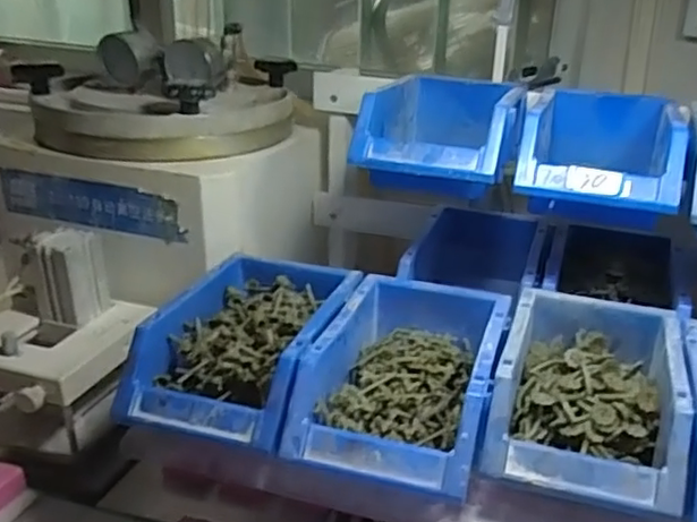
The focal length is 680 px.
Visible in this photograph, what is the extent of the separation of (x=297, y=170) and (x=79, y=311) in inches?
10.07

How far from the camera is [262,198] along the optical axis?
67.5cm

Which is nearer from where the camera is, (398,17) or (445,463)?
(445,463)

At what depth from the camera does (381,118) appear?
22.92 inches

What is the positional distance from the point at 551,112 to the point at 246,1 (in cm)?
58.2

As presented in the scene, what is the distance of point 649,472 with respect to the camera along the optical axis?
1.294 feet

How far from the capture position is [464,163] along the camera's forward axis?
0.526 metres

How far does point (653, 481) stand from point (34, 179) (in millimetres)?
587

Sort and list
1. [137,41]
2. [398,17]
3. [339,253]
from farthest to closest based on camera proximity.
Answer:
[398,17]
[339,253]
[137,41]

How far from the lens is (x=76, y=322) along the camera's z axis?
625 millimetres

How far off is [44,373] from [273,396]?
0.237 meters

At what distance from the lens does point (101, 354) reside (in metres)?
0.580

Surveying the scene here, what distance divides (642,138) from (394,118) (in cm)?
22.9

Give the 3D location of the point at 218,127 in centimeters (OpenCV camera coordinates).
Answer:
(-11.9, -12.4, 64.4)

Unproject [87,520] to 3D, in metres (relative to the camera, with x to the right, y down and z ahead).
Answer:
(-0.205, 0.206, 0.563)

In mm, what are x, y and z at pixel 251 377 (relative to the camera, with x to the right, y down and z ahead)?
(-66, 80, 476)

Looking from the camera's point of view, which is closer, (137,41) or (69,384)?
(69,384)

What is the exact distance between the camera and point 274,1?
1.059 meters

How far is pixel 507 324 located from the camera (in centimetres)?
49.5

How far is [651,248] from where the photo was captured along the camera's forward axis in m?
0.644

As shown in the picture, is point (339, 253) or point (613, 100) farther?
point (339, 253)

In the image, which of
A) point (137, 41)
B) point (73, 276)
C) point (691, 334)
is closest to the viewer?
point (691, 334)

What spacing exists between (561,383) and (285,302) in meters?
0.222
